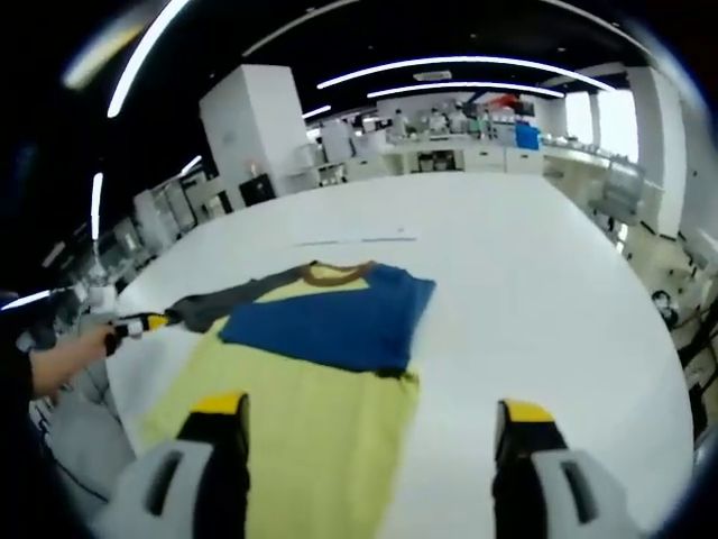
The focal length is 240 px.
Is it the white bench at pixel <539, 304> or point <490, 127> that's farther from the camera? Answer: point <490, 127>
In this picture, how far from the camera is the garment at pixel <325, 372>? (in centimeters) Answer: 23.0
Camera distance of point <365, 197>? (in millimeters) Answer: 748
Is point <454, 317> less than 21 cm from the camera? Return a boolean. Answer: False
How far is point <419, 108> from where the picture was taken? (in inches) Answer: 165.3
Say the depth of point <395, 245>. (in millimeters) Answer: 438
